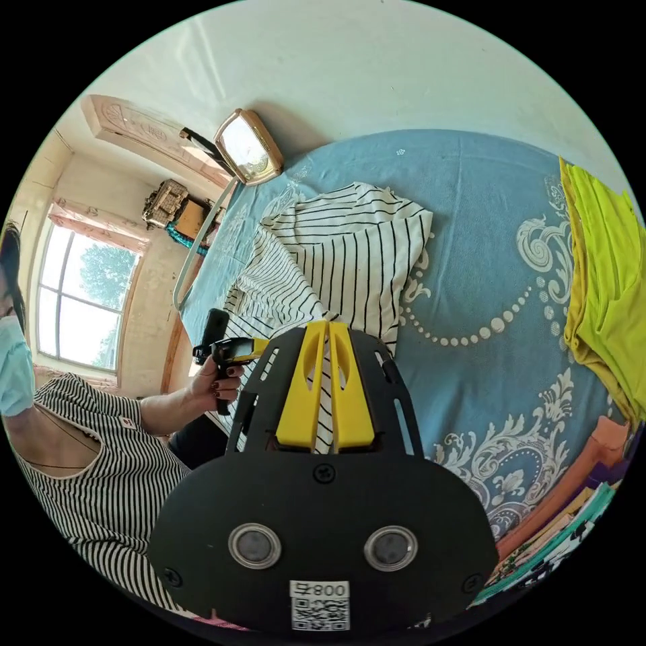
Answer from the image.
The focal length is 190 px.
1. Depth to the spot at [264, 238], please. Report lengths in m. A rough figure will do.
About 0.71 m from the camera.
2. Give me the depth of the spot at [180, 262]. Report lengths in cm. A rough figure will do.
That's 317 cm.
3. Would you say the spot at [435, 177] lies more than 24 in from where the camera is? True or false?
false
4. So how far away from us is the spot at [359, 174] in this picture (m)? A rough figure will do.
About 0.50 m.
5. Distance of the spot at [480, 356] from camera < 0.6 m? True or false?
true
